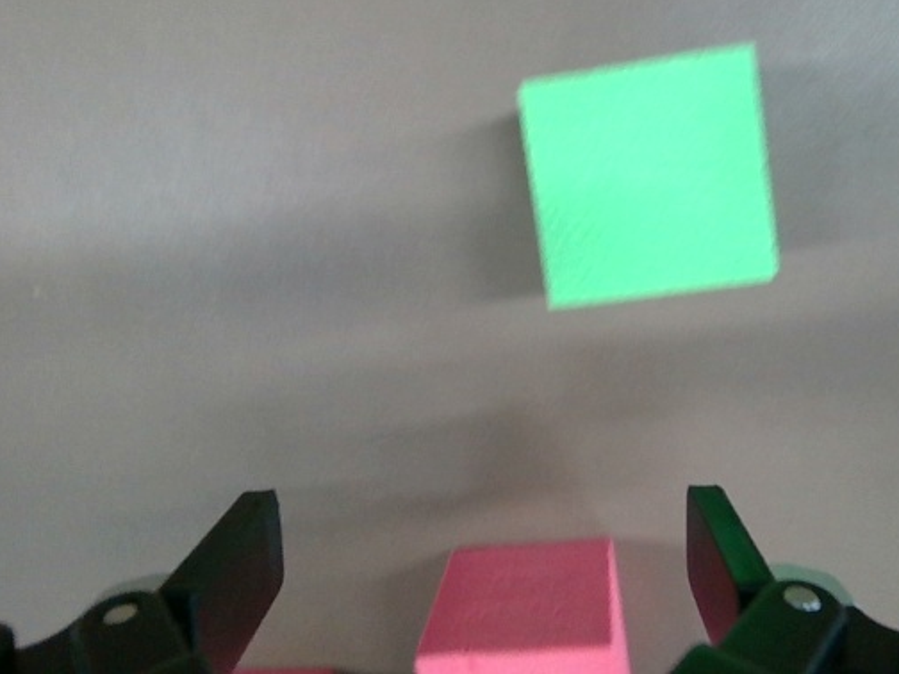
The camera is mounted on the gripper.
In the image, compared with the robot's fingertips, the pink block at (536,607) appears lower.
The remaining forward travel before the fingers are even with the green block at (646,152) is 25 millimetres.
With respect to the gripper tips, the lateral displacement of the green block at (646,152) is 41 millimetres right.
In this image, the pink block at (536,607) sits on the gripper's right.
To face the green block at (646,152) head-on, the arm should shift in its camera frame up.
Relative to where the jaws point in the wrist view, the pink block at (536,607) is 64 millimetres down.
